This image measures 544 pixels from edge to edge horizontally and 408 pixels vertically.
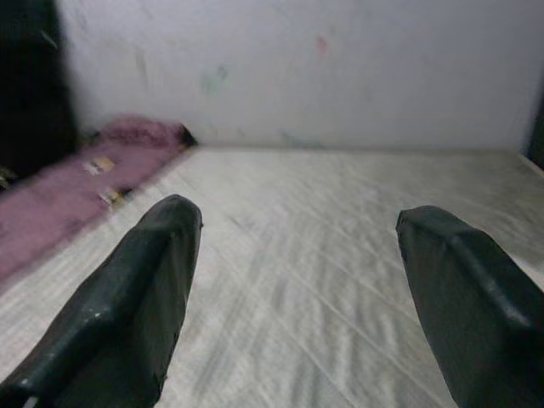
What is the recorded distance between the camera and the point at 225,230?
0.908 metres

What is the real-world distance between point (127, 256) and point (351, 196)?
0.992m

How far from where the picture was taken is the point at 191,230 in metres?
0.092

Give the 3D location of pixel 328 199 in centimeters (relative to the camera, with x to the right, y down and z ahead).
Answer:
(16.7, 0.0, 101.6)

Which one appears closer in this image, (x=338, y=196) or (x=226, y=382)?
(x=226, y=382)

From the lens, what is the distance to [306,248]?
2.669ft

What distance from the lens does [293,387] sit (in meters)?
0.517

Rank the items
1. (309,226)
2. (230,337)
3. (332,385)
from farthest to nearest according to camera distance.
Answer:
(309,226) → (230,337) → (332,385)

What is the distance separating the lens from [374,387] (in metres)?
0.511

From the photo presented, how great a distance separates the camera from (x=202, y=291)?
2.325 feet

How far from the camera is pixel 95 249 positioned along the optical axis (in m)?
0.878

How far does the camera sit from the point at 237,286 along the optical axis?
0.716 m

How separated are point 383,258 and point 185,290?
73.7 centimetres

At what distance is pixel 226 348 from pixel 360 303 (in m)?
0.262

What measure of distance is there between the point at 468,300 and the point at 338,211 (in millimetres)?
898

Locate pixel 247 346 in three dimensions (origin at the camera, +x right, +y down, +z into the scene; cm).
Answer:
(-4.0, 24.8, 58.6)

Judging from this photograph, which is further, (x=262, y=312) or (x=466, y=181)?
(x=466, y=181)

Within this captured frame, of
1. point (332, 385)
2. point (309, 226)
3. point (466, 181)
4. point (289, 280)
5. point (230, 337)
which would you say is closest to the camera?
point (332, 385)

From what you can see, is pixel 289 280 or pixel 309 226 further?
pixel 309 226

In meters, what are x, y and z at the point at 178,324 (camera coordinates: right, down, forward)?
(-0.023, 0.031, 0.086)

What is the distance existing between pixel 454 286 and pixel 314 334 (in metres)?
0.571

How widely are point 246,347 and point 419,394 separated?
27.2 centimetres

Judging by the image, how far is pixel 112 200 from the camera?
1076 millimetres
